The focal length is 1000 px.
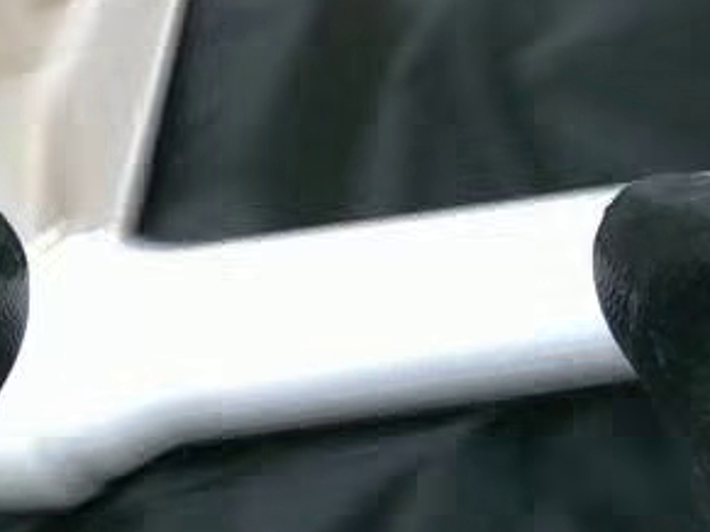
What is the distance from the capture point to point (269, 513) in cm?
20.0

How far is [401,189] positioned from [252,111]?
72mm

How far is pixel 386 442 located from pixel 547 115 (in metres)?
0.117

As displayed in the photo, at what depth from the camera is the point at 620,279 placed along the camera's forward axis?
0.338 feet

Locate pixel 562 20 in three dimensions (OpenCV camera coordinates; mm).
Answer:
(67, -80, 327)

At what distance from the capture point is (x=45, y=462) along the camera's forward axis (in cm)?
20.0

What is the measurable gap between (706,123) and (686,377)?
0.629 ft

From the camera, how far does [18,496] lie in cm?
20.2

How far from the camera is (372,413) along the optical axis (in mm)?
211

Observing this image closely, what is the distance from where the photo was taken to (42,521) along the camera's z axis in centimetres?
20.6

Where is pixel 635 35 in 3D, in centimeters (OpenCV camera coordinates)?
(8.5, -7.1, 31.0)

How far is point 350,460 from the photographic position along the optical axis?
20.7 cm

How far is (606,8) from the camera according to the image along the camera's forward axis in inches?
12.92

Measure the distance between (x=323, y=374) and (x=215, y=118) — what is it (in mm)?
136

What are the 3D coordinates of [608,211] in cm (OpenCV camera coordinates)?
(2.6, -0.6, 10.5)

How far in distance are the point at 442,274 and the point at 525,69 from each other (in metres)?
0.116

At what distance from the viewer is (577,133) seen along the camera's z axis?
0.272 meters

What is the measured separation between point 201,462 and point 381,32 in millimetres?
186
